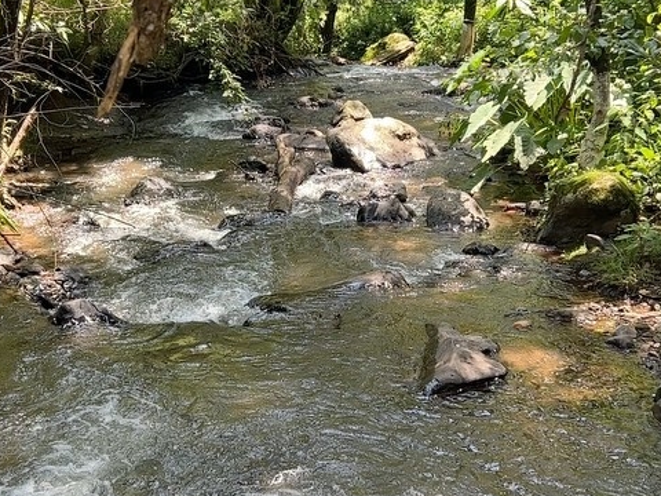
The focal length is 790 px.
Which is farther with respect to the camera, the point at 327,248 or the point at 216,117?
the point at 216,117

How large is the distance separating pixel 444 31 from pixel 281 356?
19.7m

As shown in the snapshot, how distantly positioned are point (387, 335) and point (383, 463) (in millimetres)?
2025

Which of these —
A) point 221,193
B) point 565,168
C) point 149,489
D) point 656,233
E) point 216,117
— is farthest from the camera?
point 216,117

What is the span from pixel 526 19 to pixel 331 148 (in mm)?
3675

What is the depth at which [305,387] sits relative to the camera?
622 cm

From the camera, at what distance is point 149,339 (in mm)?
7228

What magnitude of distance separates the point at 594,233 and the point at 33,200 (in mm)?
7627

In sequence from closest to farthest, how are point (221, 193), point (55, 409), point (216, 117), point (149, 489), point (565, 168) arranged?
1. point (149, 489)
2. point (55, 409)
3. point (565, 168)
4. point (221, 193)
5. point (216, 117)

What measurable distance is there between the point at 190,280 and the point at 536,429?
4334 millimetres

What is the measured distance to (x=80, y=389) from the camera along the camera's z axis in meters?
6.27

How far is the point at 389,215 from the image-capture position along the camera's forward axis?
34.3 ft

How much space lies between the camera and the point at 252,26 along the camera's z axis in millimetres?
16532

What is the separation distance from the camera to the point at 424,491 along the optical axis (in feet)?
16.0

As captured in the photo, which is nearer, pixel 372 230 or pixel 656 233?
pixel 656 233

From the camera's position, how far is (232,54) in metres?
15.4

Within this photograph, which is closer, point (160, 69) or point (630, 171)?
point (630, 171)

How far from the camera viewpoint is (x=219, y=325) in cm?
748

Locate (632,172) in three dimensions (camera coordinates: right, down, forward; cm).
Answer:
(335, -83, 882)

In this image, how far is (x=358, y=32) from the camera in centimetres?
2915

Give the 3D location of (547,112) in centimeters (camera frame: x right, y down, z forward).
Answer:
(288, -179, 1061)

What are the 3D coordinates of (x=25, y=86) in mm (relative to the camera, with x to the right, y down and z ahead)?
(-4401, -2328, 11506)

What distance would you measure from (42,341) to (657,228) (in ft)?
20.2
